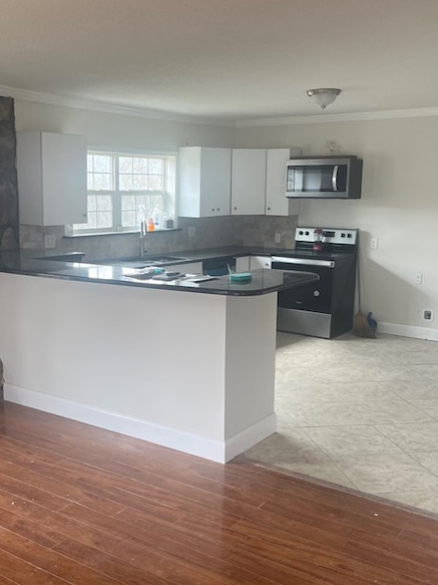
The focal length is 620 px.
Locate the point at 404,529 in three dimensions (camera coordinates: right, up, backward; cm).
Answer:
(82, -105, -282)

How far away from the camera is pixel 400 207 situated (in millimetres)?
6472

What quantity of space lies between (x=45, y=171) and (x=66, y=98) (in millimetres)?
827

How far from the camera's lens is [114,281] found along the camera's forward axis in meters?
3.56

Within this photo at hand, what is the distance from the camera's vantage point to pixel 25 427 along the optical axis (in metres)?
3.88

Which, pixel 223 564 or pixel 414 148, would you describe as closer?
pixel 223 564

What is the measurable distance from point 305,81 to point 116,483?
9.82 feet

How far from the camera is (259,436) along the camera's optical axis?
374 cm

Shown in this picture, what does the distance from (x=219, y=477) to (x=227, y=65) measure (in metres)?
2.43

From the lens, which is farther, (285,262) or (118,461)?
(285,262)

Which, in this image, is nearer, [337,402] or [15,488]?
[15,488]

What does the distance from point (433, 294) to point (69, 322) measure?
3924mm

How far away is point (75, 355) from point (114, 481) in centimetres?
109

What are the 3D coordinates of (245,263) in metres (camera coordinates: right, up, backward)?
(0.28, 0.31, -6.80)

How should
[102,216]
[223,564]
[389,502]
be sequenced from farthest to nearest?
[102,216], [389,502], [223,564]

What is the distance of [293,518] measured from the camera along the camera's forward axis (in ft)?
9.44

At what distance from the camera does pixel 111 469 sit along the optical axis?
3313mm

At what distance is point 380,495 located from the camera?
313 centimetres

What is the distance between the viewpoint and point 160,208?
259 inches

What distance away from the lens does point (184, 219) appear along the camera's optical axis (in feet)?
22.3

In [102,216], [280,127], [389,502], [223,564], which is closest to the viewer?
[223,564]

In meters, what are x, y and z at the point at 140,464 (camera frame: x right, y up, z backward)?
(-0.43, -0.94, -3.39)

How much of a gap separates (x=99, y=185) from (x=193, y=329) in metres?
2.77
